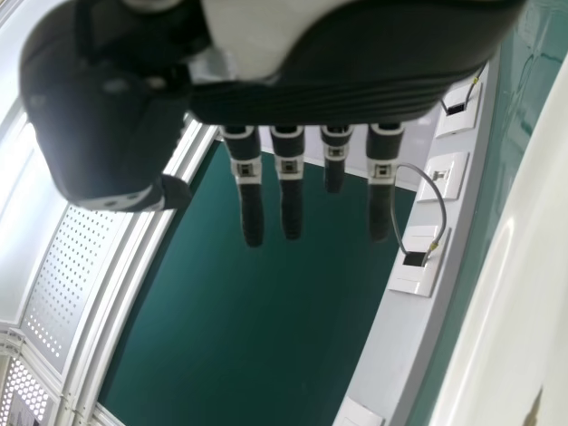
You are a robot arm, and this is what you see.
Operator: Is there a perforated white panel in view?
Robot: Yes, on the left.
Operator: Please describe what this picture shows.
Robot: A black and white robotic hand with several dark fingers is seen above a dark green surface, beside a pale strip fitted with white sockets and cables.
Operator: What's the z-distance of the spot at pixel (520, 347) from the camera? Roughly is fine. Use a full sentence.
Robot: Looking through the camera, the spot at pixel (520, 347) is about 15 centimeters away.
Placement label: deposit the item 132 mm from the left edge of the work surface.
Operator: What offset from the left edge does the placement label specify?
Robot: The placement label specifies an offset of 132 mm.
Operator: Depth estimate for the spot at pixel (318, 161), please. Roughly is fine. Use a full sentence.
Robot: Seen from the camera, the spot at pixel (318, 161) lies at a depth of 68 centimeters.
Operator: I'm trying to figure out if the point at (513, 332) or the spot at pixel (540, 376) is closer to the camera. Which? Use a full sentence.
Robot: In the depth comparison of the point at (513, 332) and the spot at pixel (540, 376), the closer one is the spot at pixel (540, 376).
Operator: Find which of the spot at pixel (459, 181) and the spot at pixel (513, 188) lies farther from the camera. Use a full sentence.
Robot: Comparing the spot at pixel (459, 181) with the spot at pixel (513, 188), the object at greater depth is the spot at pixel (459, 181).
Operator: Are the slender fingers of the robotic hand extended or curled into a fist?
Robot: They are extended.
